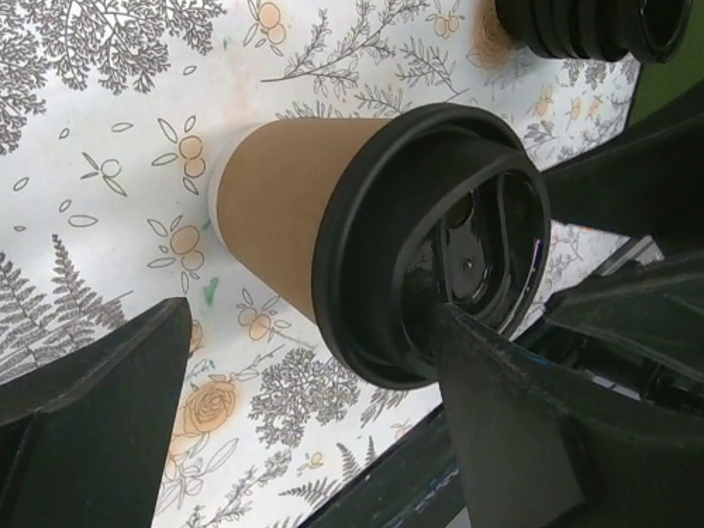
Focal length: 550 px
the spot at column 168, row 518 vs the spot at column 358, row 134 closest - The spot at column 358, row 134
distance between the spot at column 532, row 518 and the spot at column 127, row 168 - 16.8 centimeters
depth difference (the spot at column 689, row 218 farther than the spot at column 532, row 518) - 15.3 centimeters
